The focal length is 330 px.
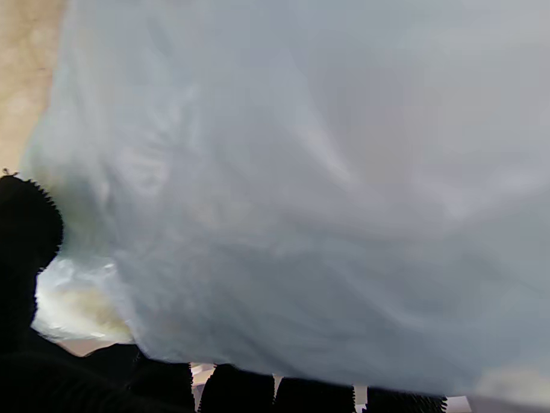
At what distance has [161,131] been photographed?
9.2 centimetres

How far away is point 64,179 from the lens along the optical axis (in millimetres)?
91

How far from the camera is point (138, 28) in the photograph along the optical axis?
0.081 m

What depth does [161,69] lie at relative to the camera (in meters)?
0.085

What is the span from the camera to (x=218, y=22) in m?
0.080

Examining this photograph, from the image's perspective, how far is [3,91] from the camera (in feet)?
0.356

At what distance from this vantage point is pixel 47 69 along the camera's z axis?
0.108 m

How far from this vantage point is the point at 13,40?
95mm
